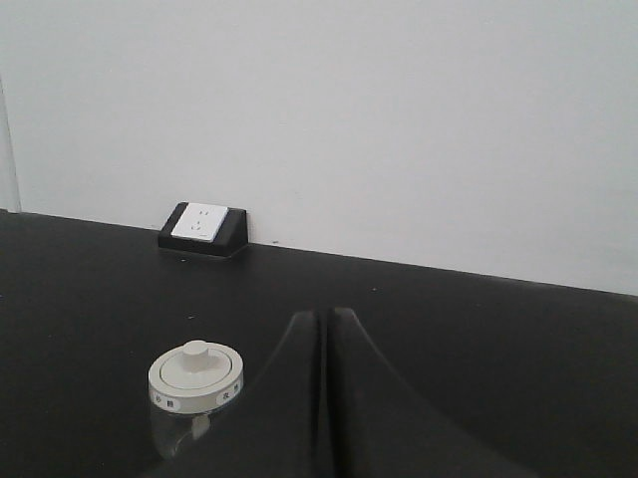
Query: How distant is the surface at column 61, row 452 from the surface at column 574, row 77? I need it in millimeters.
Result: 793
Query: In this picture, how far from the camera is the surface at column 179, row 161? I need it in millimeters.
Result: 978
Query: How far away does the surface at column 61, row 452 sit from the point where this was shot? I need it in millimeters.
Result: 446
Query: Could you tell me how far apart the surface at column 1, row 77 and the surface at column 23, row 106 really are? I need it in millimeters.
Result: 74
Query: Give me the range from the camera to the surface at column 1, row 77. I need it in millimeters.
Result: 1047
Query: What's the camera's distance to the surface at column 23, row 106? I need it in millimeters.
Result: 1055
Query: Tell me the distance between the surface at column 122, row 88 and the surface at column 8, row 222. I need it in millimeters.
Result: 399
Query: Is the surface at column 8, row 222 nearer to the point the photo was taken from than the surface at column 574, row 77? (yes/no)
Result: no
